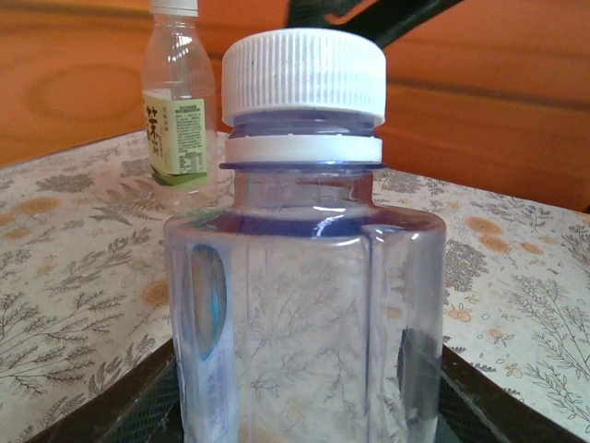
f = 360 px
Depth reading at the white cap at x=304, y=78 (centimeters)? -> Approximately 5.5 cm
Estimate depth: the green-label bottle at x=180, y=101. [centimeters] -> Approximately 32.4 cm
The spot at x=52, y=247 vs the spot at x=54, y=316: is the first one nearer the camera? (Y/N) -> N
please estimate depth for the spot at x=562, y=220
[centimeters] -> Approximately 44.8 cm
